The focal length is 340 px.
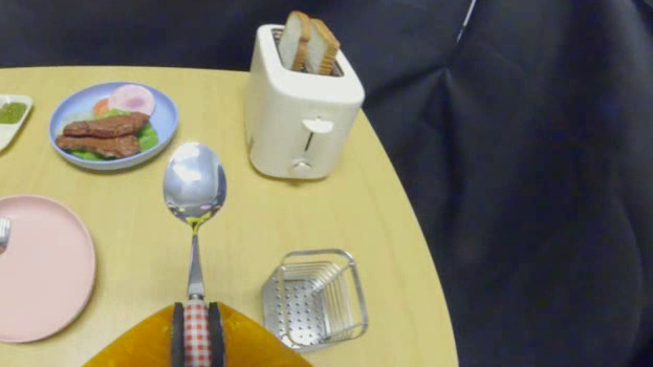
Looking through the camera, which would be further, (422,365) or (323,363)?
(422,365)

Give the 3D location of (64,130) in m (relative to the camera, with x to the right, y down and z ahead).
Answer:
(-0.366, -0.085, 0.369)

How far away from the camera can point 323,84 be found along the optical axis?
397 mm

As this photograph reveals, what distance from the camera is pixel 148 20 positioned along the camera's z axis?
1.896 ft

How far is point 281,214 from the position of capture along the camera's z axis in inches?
17.78

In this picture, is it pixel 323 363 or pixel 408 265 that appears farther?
pixel 408 265

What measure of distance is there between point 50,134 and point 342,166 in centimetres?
46.5

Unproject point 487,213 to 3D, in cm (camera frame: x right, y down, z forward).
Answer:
(43.4, 9.3, 80.3)

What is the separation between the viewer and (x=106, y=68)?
54.7cm

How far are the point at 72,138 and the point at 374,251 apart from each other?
1.527 ft

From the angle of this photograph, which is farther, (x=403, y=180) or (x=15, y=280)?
(x=403, y=180)

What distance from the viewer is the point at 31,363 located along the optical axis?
193mm

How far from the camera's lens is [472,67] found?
31.39 inches

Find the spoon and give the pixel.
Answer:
(194, 196)

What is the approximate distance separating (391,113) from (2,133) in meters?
0.991

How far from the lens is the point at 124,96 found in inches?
18.73

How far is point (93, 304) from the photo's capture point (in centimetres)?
27.5

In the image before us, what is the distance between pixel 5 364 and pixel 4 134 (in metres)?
0.404
